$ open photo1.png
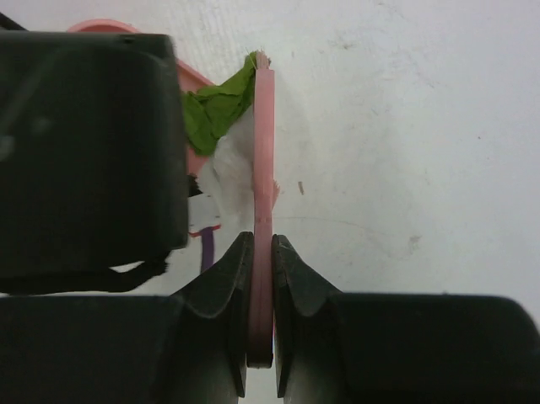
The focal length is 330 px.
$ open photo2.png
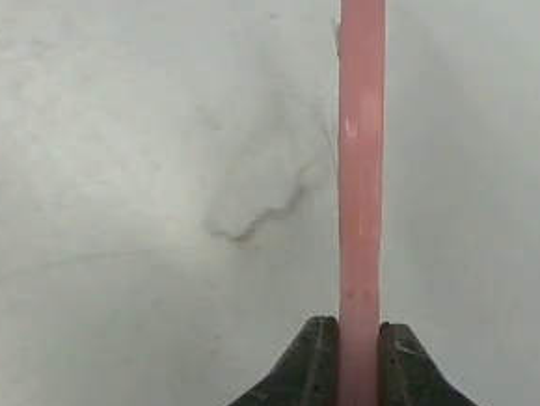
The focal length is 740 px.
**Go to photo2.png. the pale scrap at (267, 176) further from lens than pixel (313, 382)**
yes

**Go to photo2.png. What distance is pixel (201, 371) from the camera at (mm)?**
372 mm or so.

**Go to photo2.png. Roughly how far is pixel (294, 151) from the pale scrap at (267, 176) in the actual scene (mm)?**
~19 mm

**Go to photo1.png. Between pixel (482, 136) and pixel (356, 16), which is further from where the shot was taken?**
Pixel (482, 136), by depth.

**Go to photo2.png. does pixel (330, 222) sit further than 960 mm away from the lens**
no

